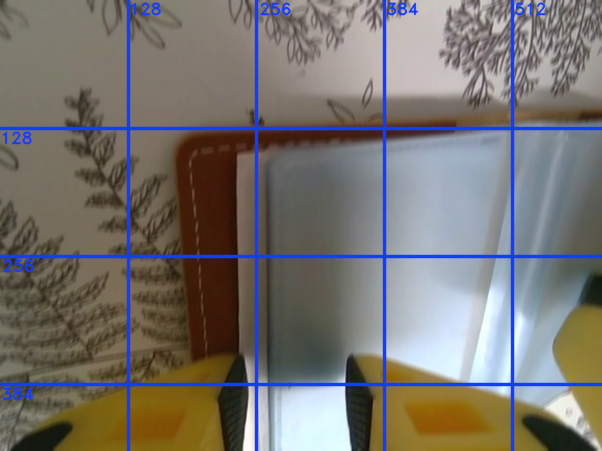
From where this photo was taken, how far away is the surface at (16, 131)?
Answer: ~6.5 cm
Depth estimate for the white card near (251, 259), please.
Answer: ~8.7 cm
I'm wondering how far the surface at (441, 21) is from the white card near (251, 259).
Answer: ~6.2 cm
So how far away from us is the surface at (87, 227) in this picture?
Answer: ~7.4 cm
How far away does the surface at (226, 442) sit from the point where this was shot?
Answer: ~7.2 cm
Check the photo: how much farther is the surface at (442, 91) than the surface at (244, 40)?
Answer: ~2.1 cm
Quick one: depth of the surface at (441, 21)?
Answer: ~8.7 cm
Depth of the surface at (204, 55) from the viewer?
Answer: ~7.2 cm
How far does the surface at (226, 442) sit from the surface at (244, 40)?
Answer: ~6.9 cm
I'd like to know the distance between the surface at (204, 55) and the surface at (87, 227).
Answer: ~3.6 cm
